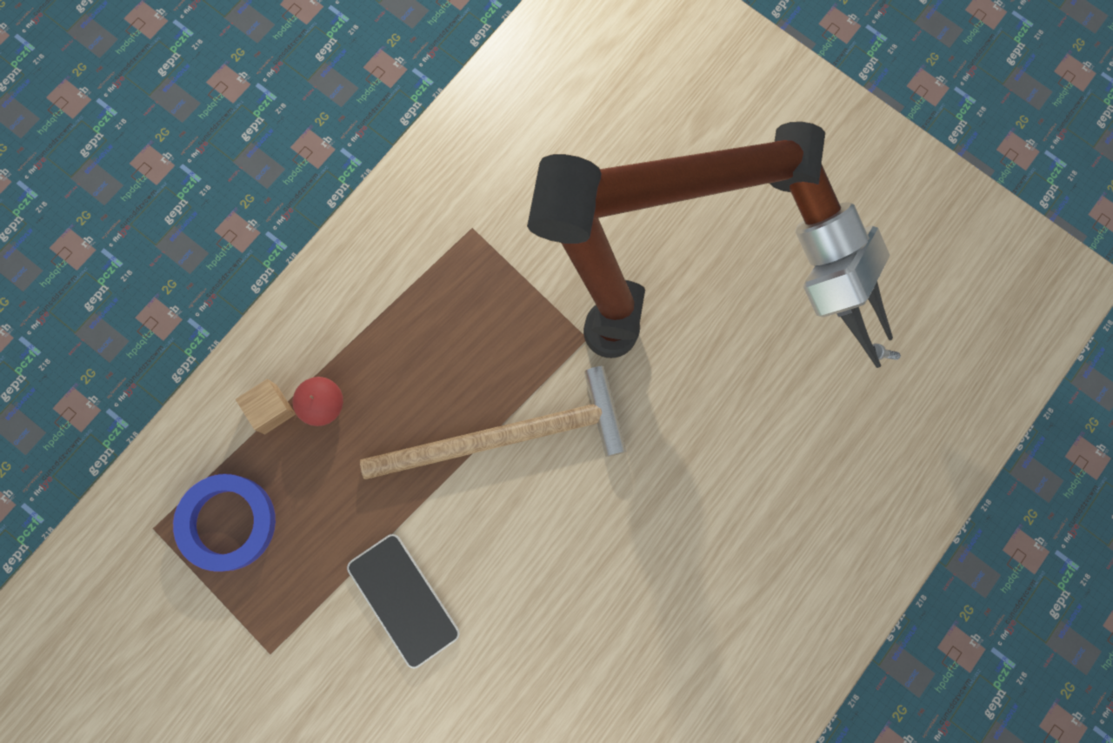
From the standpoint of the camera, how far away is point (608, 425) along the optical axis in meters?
1.139

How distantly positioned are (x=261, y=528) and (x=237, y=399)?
0.156 metres

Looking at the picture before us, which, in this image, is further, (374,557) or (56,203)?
(56,203)

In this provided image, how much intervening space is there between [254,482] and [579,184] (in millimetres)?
616

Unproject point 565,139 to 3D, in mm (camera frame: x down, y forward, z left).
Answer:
(-309, 1239, -12)

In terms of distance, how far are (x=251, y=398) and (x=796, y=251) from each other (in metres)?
0.715

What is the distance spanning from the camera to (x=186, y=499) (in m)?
1.109

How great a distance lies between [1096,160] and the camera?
1.974 metres

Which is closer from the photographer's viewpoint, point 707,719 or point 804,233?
point 804,233

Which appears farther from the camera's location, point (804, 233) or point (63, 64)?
point (63, 64)

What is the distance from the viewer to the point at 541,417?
45.10 inches

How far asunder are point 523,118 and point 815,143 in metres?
0.426

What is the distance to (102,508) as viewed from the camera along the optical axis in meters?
1.129

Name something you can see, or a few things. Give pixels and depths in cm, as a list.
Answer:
- phone [403, 601]: 111.0 cm
- cube [265, 406]: 111.2 cm

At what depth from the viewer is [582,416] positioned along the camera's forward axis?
1.141 meters

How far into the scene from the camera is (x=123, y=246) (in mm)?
1874

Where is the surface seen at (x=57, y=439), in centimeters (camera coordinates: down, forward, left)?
(13.2, 179.7, 96.5)

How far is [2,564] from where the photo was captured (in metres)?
1.750
